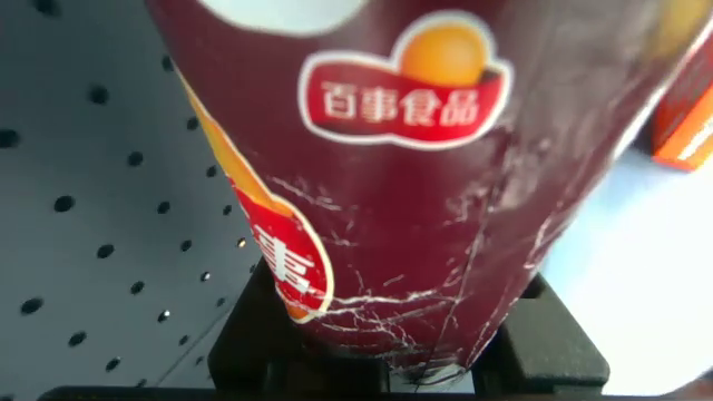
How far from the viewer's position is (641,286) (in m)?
0.285

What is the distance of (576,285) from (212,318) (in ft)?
0.874

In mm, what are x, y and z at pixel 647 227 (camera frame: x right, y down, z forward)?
(263, 18, 325)

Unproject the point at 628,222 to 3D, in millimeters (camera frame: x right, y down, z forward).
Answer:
(249, 13, 330)

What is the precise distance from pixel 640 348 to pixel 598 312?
0.031 m

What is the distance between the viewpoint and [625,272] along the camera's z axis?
0.963 feet

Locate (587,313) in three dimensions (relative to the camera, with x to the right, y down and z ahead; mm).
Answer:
(172, 78, 269)

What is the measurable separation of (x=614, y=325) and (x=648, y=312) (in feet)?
0.109

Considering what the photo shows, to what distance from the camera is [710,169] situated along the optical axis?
375 millimetres

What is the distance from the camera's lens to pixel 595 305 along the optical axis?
0.273 meters

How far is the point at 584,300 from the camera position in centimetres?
27.6

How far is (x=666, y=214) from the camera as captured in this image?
0.336m

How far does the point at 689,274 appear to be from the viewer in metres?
0.291

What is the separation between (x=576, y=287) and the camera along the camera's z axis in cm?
28.4

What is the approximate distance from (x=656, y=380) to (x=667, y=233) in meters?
0.148

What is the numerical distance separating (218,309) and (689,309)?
13.11 inches

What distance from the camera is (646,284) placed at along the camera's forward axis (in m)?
0.286
